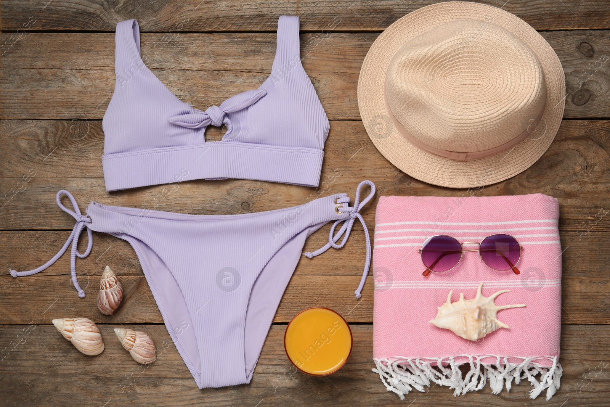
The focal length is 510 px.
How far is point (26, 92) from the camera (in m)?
0.779
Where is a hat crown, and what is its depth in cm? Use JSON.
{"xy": [465, 86], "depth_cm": 67.2}
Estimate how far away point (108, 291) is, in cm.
72.5
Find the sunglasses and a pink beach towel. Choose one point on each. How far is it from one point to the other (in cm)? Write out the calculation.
Sunglasses: at (454, 251), depth ≈ 71.0 cm
Pink beach towel: at (426, 294), depth ≈ 71.2 cm
Difference across the image ≈ 7.1 cm
Depth difference = 71.2 - 71.0 = 0.2 cm
Distance = sqrt(difference across the image^2 + depth difference^2) = sqrt(7.1^2 + 0.2^2) = 7.1 cm
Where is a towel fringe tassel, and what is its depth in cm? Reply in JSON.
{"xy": [473, 378], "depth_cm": 70.8}
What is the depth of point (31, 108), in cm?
77.8
